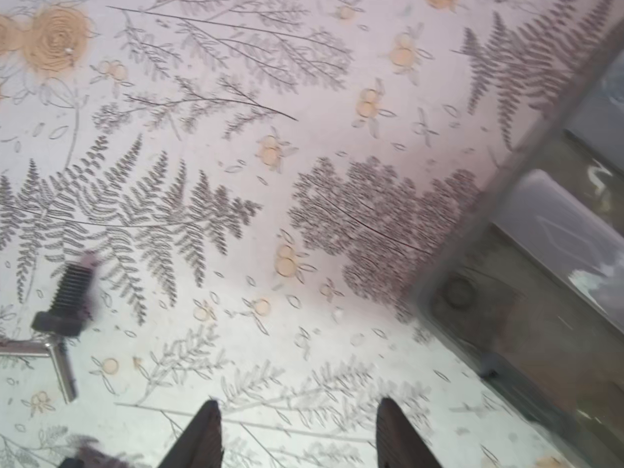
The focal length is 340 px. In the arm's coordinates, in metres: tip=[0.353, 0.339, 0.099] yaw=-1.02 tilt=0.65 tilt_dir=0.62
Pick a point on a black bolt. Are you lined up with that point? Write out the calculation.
Black bolt: at (60, 320)
Where the gripper would land if it went straight down: (309, 363)
Gap right in the picture ≈ -0.126 m
Gap up in the picture ≈ 0.021 m
Picture right, in the arm's axes = (cos(yaw), sin(yaw)) = (cos(-1.02), sin(-1.02)) = (0.523, -0.852)
Picture up, in the arm's axes = (-sin(yaw), cos(yaw)) = (0.852, 0.523)
Move = gap right * picture right + gap up * picture up = -0.126 * (0.523, -0.852) + 0.021 * (0.852, 0.523) = (-0.048, 0.118) m
Target = tip + move = (0.353, 0.339) + (-0.048, 0.118) = (0.305, 0.457) m
Length of the move = sqrt((-0.048)^2 + 0.118^2) = 0.127 m
Lined up (within 0.02 m)? 0.127 >= 0.02, so no
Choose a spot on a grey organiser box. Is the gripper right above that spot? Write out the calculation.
Grey organiser box: at (602, 289)
Where the gripper would land if it went straight down: (309, 363)
Gap right in the picture ≈ 0.133 m
Gap up in the picture ≈ 0.038 m
Picture right, in the arm's axes = (cos(yaw), sin(yaw)) = (cos(-1.02), sin(-1.02)) = (0.523, -0.852)
Picture up, in the arm's axes = (-sin(yaw), cos(yaw)) = (0.852, 0.523)
Move = gap right * picture right + gap up * picture up = 0.133 * (0.523, -0.852) + 0.038 * (0.852, 0.523) = (0.102, -0.093) m
Target = tip + move = (0.353, 0.339) + (0.102, -0.093) = (0.455, 0.246) m
Length of the move = sqrt(0.102^2 + (-0.093)^2) = 0.138 m
Lined up (within 0.02 m)? 0.138 >= 0.02, so no
